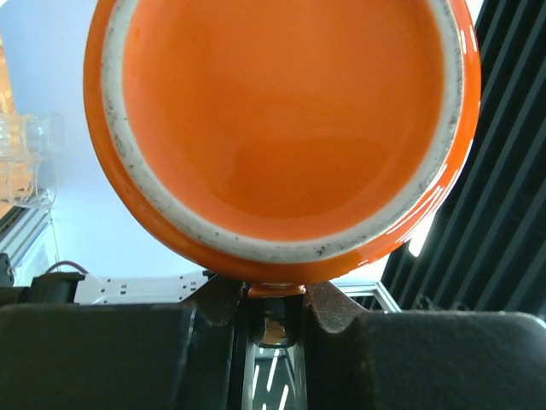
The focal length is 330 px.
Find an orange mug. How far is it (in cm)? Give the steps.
Location: (281, 140)
Opposite edges: (95, 147), (469, 147)
Span in pixels = 469 - 95 = 374 px
Physical span: about 9.1 cm
Distance = focal length * physical span / span in pixels = 330 * 9.1 / 374 = 8.0 cm
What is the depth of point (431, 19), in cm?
7.9
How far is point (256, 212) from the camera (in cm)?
8.6
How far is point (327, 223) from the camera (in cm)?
8.2
